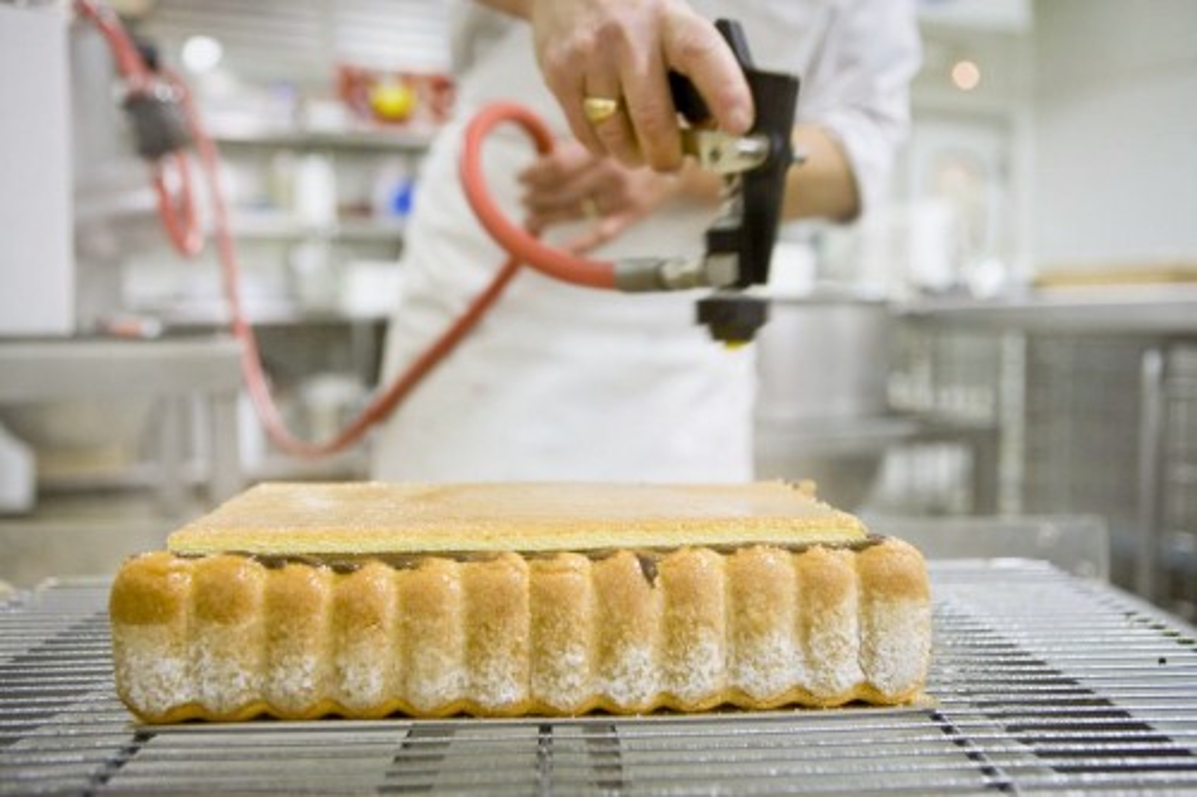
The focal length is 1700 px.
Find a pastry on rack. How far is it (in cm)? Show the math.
Pixel: (513, 606)
Endpoints: (111, 606), (922, 599)
Span in the image = √((922 - 111)² + (606 - 599)²) = 811 px
Real span ≈ 26.0 cm
Distance = focal length · real span / span in the image = 1700 · 26.0 / 811 = 54.5 cm
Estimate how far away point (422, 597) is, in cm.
53.8
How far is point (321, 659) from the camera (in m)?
0.538
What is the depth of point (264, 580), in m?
0.537
